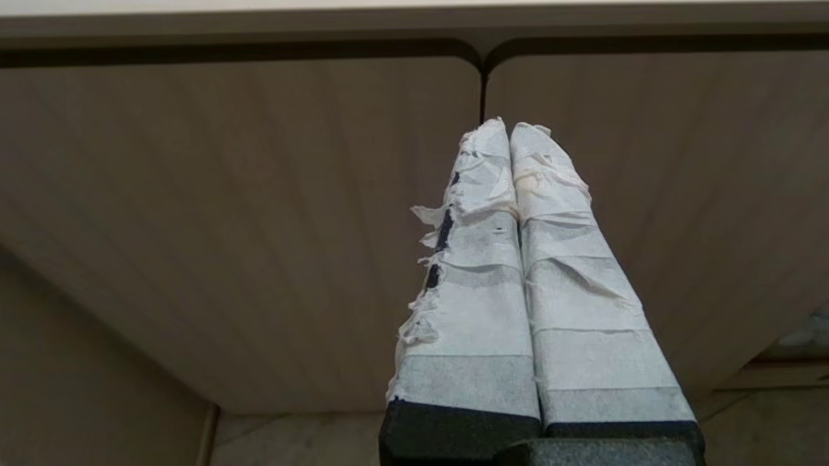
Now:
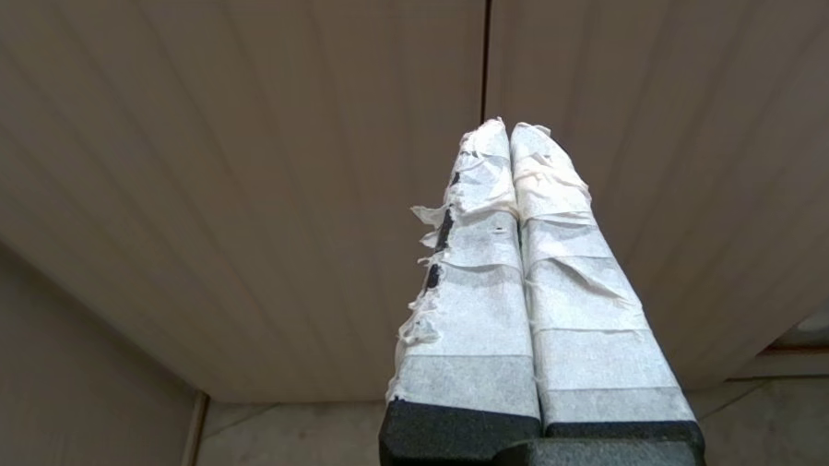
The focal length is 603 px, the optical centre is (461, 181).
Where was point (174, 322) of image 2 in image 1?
[192, 341]
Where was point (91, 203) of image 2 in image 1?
[124, 240]
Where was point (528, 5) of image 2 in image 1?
[518, 84]
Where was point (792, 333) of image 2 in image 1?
[775, 347]
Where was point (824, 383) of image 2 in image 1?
[807, 393]
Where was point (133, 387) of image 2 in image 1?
[150, 399]
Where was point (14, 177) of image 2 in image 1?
[56, 219]
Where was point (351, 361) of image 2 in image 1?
[356, 375]
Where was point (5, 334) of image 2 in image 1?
[37, 354]
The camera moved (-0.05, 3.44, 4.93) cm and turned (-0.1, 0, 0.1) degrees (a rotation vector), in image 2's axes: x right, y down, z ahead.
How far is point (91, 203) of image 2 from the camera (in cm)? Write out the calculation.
Same point in image 1: (124, 240)
Lens distortion: small
Corrected for the turn = (124, 240) rotated by (0.1, 0, -0.1) degrees = (124, 240)
Disparity in y = 240 - 203 = 37 px
Pixels from centre = 240 - 181 = 59 px
Depth = (focal length * move down - pixels from centre * move ahead) / disparity = (603 * 3.44 - 59 * 4.93) / 37 = (2074.32 - 290.87) / 37 = 1783.45 / 37 = 48.2 cm
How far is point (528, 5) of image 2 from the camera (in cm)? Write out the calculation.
Same point in image 1: (518, 84)
Lens distortion: small
Corrected for the turn = (518, 84) rotated by (0.1, 0, -0.1) degrees = (518, 83)
Disparity in y = 83 - 5 = 78 px
Pixels from centre = 83 - 181 = -98 px
Depth = (focal length * move down - pixels from centre * move ahead) / disparity = (603 * 3.44 - (-98) * 4.93) / 78 = (2074.32 - (-483.14)) / 78 = 2557.46 / 78 = 32.8 cm
